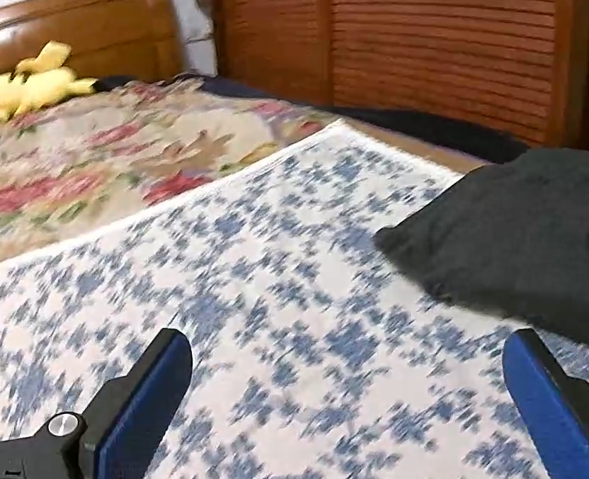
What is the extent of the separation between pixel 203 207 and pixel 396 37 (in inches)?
23.42

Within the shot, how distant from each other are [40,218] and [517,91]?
934 mm

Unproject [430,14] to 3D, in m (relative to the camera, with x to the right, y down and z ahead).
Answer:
(0.277, -0.474, 0.805)

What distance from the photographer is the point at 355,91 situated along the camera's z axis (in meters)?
1.10

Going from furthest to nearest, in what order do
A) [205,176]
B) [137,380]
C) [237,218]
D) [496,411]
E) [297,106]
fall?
[297,106] > [205,176] > [237,218] > [496,411] > [137,380]

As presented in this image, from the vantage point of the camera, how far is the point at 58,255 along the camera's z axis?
0.62 metres

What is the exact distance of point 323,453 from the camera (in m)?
0.32

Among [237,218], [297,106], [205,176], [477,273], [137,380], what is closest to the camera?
[137,380]

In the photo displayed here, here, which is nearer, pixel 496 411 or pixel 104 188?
pixel 496 411

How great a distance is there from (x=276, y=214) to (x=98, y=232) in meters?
0.30

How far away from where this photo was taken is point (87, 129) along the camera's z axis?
4.168 ft

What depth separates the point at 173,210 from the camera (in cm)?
69.7

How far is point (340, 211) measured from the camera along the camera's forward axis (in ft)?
2.07

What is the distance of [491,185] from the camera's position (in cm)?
47.1

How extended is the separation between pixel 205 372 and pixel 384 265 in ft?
0.80

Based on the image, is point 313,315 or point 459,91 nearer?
point 313,315

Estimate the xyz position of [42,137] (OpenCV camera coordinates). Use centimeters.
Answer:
(-82.8, -31.6, 122.8)

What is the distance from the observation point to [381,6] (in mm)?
905

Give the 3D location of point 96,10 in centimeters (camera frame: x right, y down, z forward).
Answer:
(-87.0, -94.8, 154.6)

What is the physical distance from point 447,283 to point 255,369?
8.24 inches

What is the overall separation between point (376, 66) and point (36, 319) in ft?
2.96

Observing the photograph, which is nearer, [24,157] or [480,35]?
[480,35]

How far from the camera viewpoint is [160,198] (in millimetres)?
744
